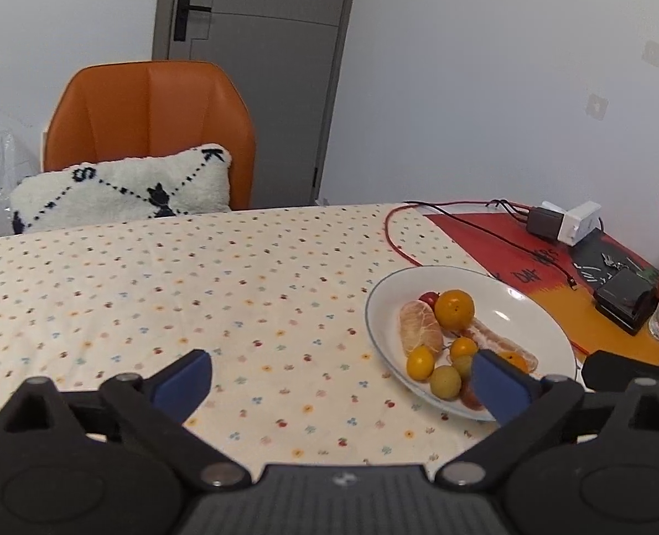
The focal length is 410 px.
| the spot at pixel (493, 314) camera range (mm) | 417 |
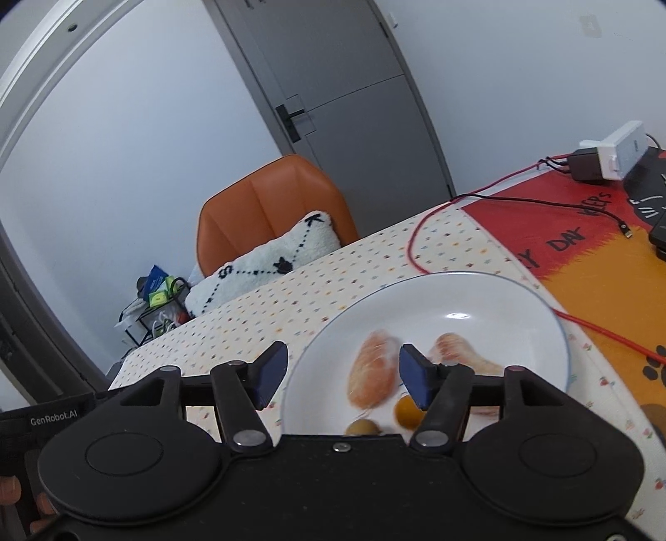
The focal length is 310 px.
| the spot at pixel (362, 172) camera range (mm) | 1786 |
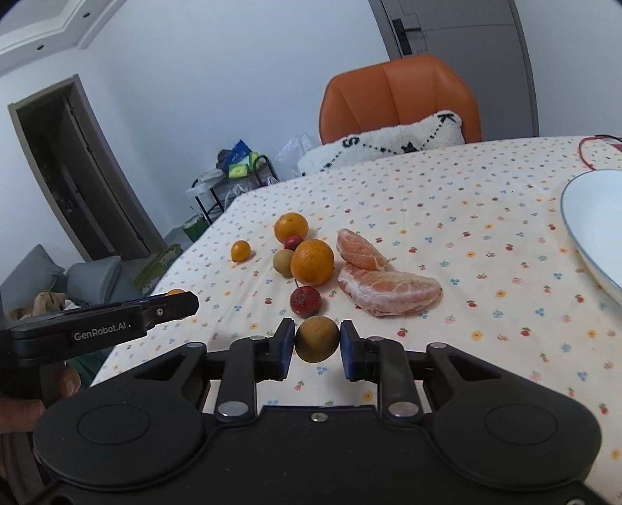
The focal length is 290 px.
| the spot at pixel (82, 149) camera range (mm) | 1980 |
